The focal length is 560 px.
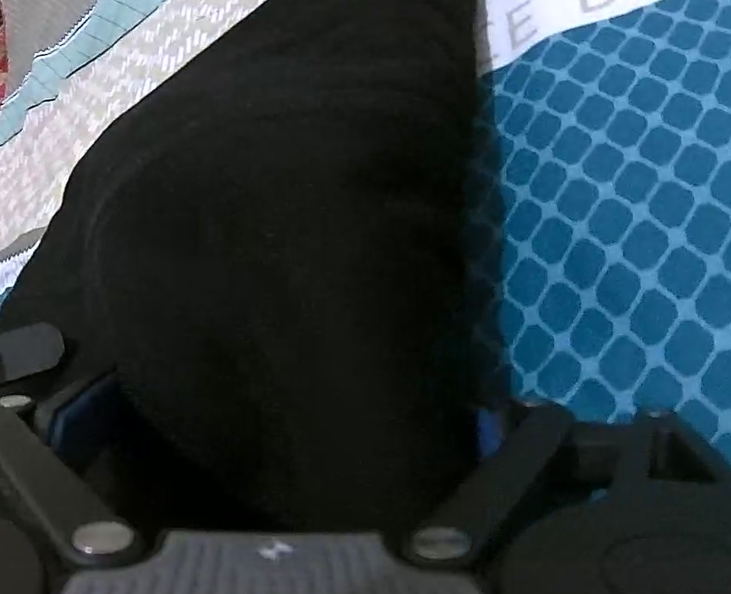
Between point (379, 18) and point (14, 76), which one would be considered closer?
point (379, 18)

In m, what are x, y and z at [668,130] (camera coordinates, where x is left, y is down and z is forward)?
(-0.076, -0.038, 0.122)

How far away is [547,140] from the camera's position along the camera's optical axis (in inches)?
5.68

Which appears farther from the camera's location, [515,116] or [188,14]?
[188,14]

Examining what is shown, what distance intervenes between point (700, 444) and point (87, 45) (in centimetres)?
69.9

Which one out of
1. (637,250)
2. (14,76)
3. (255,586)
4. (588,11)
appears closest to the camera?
(255,586)

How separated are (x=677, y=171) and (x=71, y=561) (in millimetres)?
137

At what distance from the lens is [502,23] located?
174mm

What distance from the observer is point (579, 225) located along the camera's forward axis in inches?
5.14

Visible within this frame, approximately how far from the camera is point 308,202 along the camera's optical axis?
123 millimetres

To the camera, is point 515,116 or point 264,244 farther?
point 515,116

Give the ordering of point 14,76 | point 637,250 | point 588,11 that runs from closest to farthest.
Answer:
point 637,250 → point 588,11 → point 14,76

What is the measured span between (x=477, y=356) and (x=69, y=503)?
97mm

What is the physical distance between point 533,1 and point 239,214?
0.404ft

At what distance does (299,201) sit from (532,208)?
60 mm

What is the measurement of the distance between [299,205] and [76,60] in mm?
644

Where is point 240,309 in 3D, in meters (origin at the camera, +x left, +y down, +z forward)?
(0.027, 0.003, 0.121)

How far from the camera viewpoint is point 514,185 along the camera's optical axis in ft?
0.483

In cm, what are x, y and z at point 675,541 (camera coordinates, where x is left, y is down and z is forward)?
(-3.8, 3.0, 5.7)

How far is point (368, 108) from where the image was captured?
13.2 cm

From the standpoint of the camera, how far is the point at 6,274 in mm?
419

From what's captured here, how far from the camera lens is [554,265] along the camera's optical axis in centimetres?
13.2

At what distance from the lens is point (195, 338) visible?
0.121 metres
